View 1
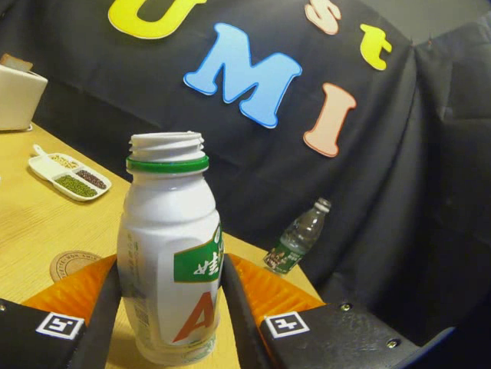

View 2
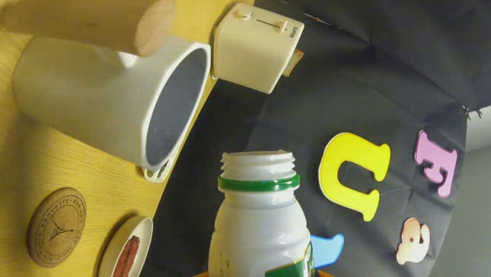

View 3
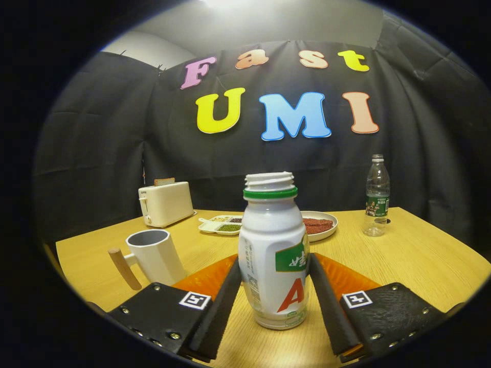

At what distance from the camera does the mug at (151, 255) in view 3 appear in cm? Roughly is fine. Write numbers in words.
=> Twenty centimetres.
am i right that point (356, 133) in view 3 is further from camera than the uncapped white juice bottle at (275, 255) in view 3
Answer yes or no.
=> Yes.
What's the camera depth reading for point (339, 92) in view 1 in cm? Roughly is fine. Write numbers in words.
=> Eighty-six centimetres.
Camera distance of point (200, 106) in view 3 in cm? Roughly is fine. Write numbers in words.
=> Ninety-six centimetres.
